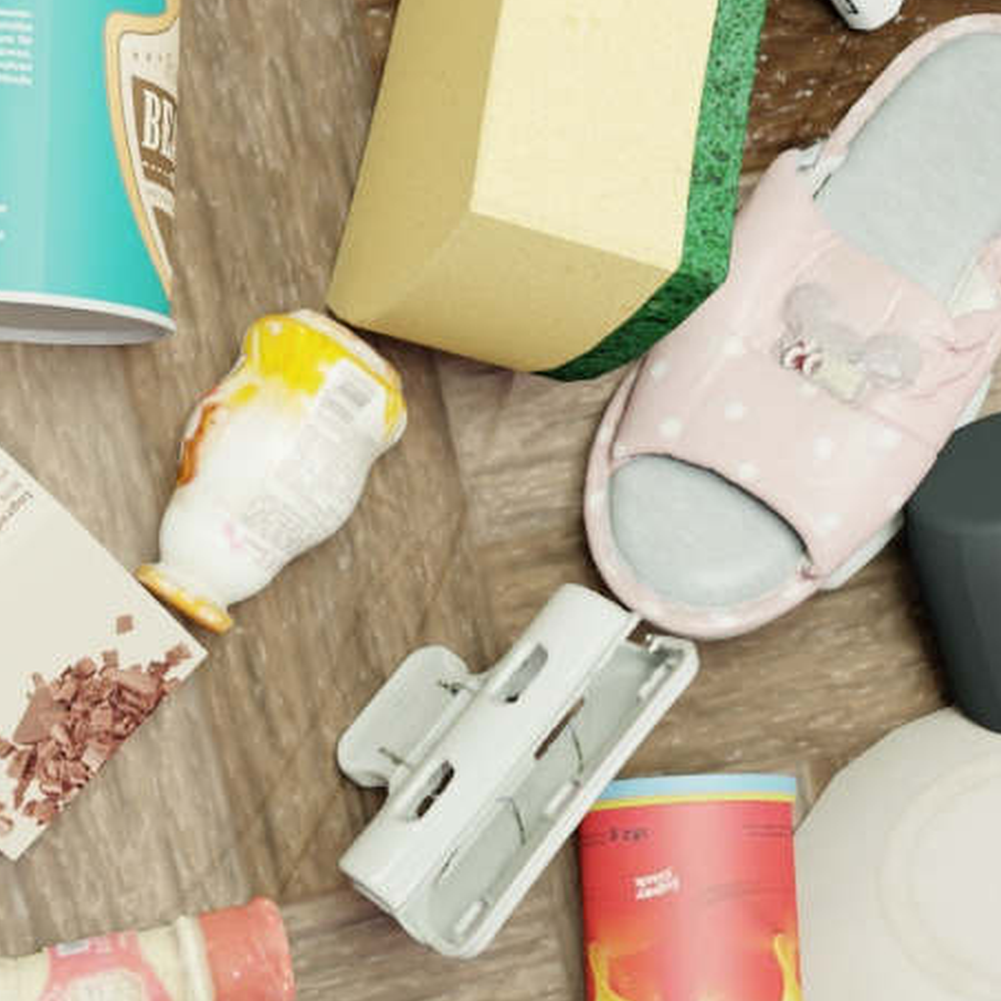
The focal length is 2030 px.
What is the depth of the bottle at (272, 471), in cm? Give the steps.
Edge pixels: (357, 335), (171, 607)
Physical span ≈ 11.2 cm
Apparent span = √((357 - 171)² + (607 - 335)²) = 330 px
Distance = focal length · physical span / apparent span = 2030 · 11.2 / 330 = 68.9 cm
